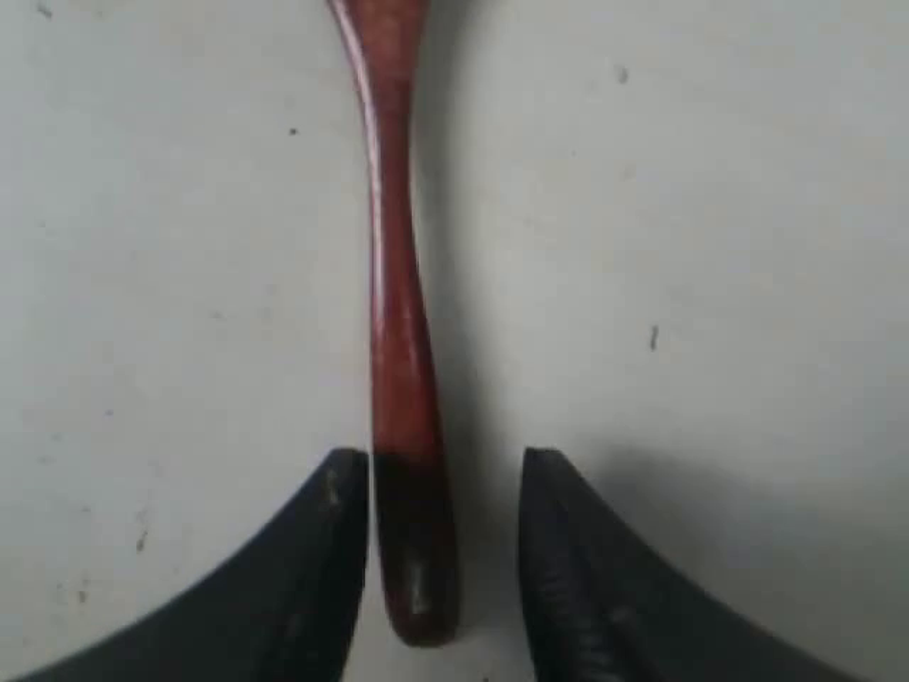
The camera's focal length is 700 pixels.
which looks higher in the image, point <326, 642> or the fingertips The fingertips
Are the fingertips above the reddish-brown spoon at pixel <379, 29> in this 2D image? No
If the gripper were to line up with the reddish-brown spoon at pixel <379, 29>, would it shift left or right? Left
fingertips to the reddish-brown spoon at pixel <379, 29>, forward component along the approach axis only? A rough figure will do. Approximately 33 millimeters
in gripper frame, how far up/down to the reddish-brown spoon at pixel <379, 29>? Up by 75 millimeters
